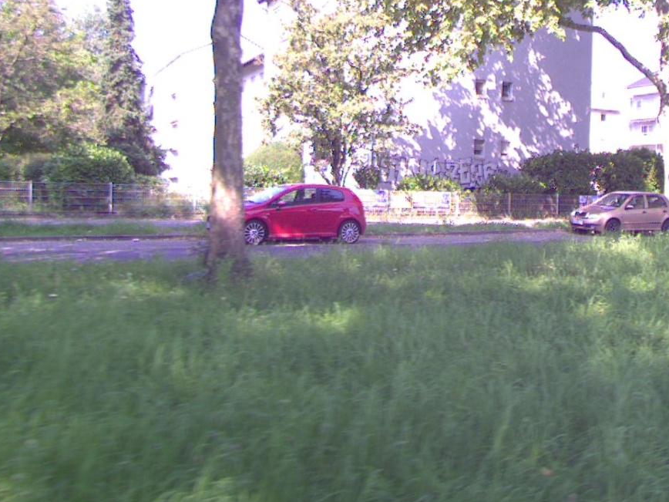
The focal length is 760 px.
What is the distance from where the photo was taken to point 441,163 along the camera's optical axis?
34.8m

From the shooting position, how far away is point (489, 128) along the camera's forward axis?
1402 inches

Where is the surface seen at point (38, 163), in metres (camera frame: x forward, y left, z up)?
(24.15, 8.82, 2.59)

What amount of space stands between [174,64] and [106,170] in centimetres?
5596

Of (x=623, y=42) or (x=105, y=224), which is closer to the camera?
(x=105, y=224)

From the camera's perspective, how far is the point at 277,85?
26.0m

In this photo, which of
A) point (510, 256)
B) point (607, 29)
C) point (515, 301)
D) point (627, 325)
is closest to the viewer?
point (627, 325)

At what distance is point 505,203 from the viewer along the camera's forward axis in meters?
30.3

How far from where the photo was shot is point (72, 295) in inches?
239

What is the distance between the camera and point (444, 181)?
30476 mm

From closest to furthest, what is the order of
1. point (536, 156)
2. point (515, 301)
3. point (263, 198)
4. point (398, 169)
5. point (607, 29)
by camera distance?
point (515, 301) → point (263, 198) → point (607, 29) → point (536, 156) → point (398, 169)

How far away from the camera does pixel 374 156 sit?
33.6 m

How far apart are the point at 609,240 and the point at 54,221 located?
13.6 meters

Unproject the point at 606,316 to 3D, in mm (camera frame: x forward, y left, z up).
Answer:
(5930, -2194, -515)

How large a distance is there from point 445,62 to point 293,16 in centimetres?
565

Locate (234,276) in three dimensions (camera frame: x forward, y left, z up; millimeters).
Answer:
(7467, 927, -222)

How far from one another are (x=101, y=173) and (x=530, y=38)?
71.7ft

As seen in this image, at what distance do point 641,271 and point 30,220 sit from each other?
50.2 ft

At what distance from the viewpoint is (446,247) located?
1002 cm

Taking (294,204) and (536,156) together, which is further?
(536,156)

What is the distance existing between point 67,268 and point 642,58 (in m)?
25.6

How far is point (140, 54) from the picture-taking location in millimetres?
48277

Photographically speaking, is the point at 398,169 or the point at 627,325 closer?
the point at 627,325
